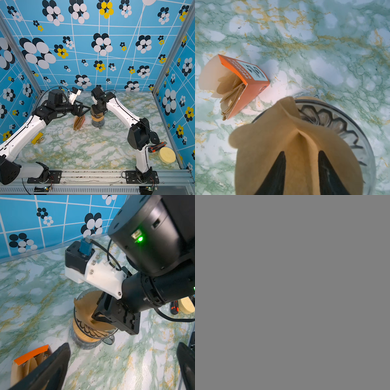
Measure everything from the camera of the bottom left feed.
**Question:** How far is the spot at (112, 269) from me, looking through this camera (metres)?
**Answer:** 0.166 metres

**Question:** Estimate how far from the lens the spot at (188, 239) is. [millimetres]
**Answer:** 73 millimetres

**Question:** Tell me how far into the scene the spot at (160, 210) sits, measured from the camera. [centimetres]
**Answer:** 6.6 centimetres

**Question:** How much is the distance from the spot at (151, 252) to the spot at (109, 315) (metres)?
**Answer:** 0.091 metres

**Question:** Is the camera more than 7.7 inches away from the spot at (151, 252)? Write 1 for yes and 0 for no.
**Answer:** 0

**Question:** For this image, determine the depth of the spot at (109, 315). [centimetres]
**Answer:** 14.7 centimetres

